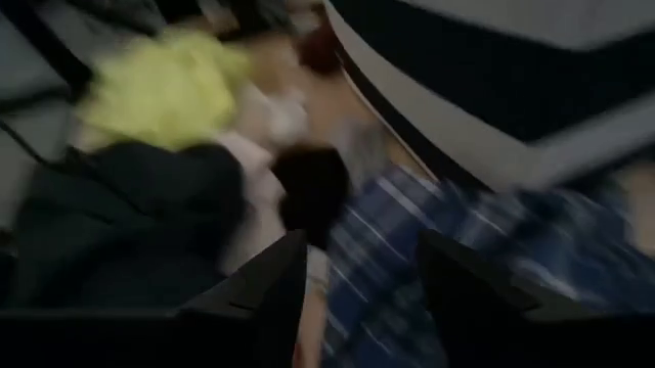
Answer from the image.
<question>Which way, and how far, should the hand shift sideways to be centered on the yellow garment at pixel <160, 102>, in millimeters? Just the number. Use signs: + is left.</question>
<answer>234</answer>
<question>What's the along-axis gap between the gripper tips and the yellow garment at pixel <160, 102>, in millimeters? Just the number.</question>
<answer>350</answer>
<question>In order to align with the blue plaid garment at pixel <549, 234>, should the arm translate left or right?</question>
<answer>right</answer>
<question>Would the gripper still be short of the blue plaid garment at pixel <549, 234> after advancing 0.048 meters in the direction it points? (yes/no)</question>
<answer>yes</answer>
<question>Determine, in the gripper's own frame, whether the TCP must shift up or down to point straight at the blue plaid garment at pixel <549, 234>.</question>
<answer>down</answer>
